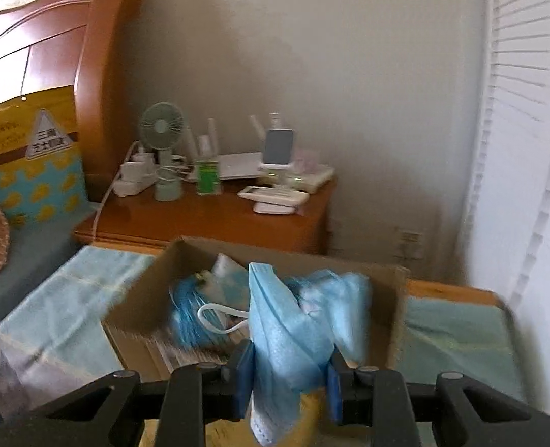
Which has the lower depth value, the spot at (364,88) or the blue face mask at (279,341)? Reply in plain English. -> The blue face mask at (279,341), it seems.
I need to know which of the wooden nightstand at (210,214) and the spot at (189,400) is farther from the camera. Reply in plain English. -> The wooden nightstand at (210,214) is the farther one.
Is the bed headboard at (22,52) nearer to the camera than the spot at (15,334), or the other way round? Reply in plain English. -> The nearer one is the spot at (15,334).
Give me the range from the camera to the open cardboard box at (383,280). Reply in plain English. -> About 31.5 cm.
What's the range from the camera to the spot at (191,433)? Reply in plain English. -> Approximately 6.2 cm.
